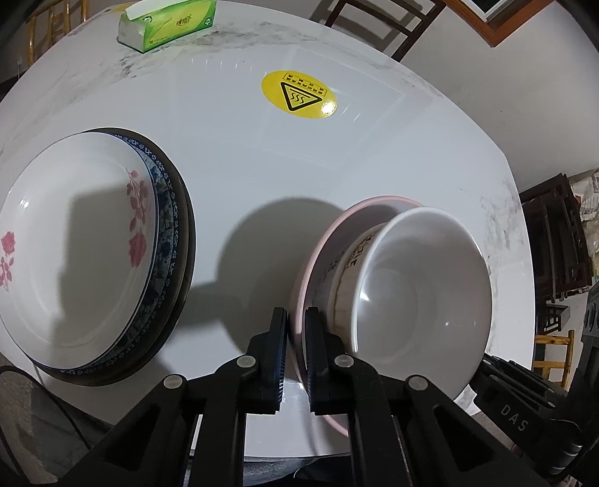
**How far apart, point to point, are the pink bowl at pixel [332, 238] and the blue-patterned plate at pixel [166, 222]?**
approximately 11 cm

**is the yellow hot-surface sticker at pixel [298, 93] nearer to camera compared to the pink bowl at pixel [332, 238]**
no

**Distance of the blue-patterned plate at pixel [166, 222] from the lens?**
approximately 14 cm

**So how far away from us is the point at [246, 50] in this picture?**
approximately 25 cm

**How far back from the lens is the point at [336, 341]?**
approximately 9 cm

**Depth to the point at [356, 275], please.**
approximately 9 cm

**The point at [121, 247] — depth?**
approximately 13 cm

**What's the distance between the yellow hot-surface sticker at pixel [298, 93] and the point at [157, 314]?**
approximately 27 cm

